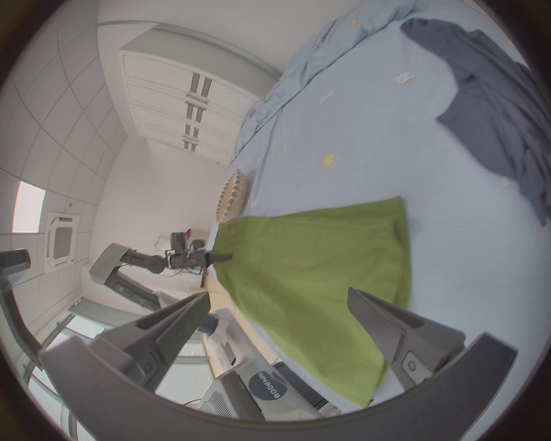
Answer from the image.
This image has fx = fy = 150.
Check whether the distance from the camera to pixel column 210, row 136 is below 4 metres. True or false?
Answer: True.
ok so pixel column 265, row 146 and pixel column 180, row 189, which one is further away from the camera in this shot
Use a full sentence.
Answer: Looking at pixel column 265, row 146 and pixel column 180, row 189, the one further back is pixel column 180, row 189.
Out of pixel column 248, row 324 and pixel column 202, row 210, which is closer in? Use a full sentence.
Answer: Of pixel column 248, row 324 and pixel column 202, row 210, the lower depth value goes to pixel column 248, row 324.
